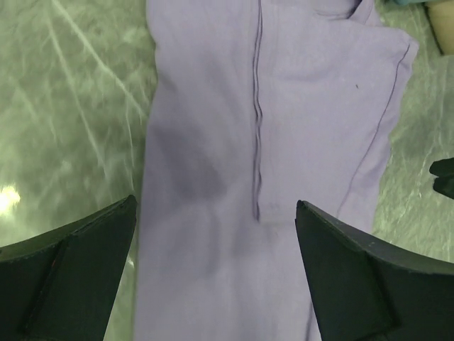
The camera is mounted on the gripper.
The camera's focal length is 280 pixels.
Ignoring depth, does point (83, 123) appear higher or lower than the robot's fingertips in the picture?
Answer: higher
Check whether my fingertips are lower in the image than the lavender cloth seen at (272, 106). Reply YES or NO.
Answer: YES
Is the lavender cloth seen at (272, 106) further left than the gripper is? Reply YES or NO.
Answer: NO
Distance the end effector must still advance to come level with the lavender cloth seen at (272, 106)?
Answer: 0.119 m
